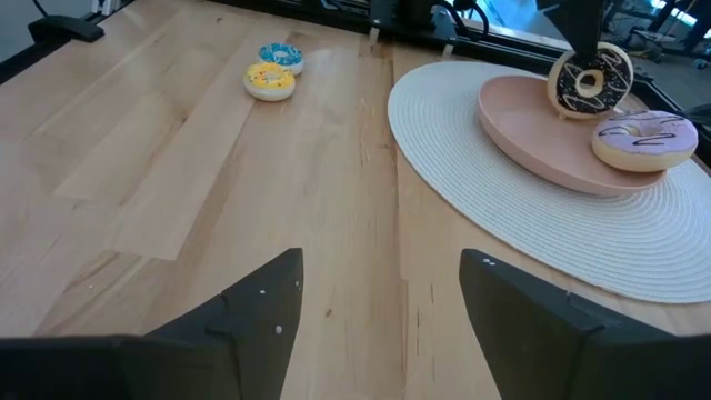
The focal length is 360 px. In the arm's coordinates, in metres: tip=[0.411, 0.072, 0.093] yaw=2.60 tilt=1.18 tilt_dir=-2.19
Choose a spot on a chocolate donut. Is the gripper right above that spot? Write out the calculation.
Chocolate donut: at (578, 80)
Going straight down, the gripper lands at: (335, 389)
Error right in the image: about 0.243 m
Error up in the image: about 0.304 m
Image right, in the arm's axes = (cos(yaw), sin(yaw)) = (cos(2.60), sin(2.60)) = (-0.857, 0.516)
Image up, in the arm's axes = (-sin(yaw), cos(yaw)) = (-0.516, -0.857)
Move = error right * image right + error up * image up = 0.243 * (-0.857, 0.516) + 0.304 * (-0.516, -0.857) = (-0.365, -0.135) m
New position = tip + move = (0.411, 0.072) + (-0.365, -0.135) = (0.046, -0.063) m
Distance to move = sqrt((-0.365)^2 + (-0.135)^2) = 0.389 m
Lined up (within 0.02 m)? 0.389 >= 0.02, so no
